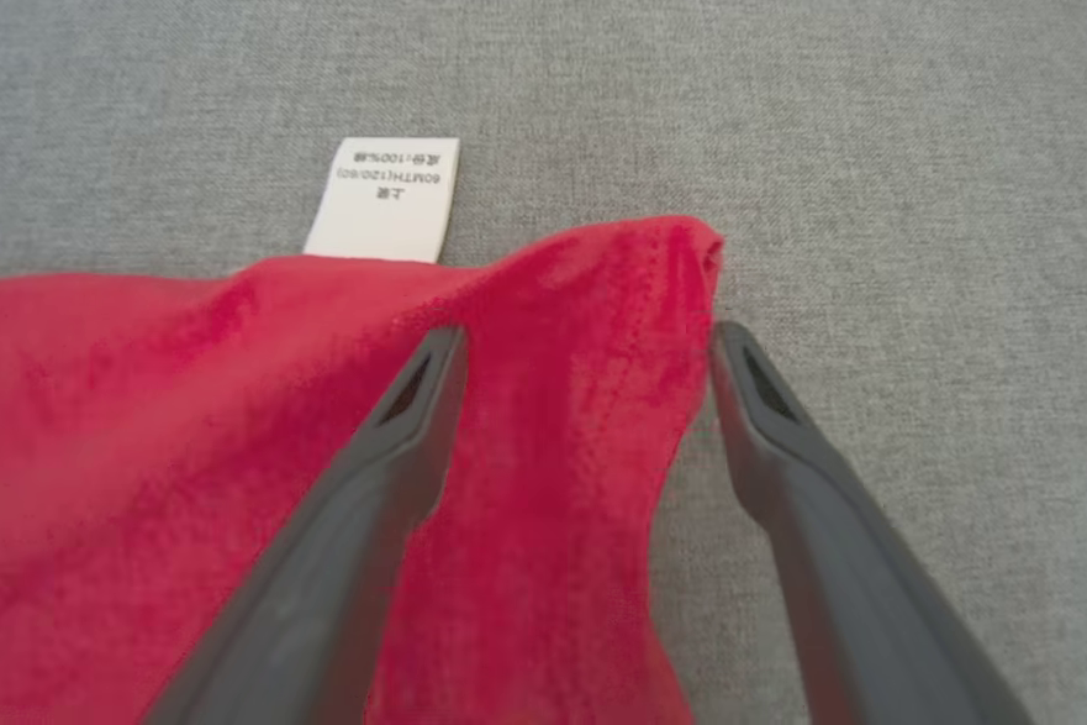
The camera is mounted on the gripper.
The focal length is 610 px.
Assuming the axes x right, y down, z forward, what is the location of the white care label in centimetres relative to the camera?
(-4.8, -2.6, 13.0)
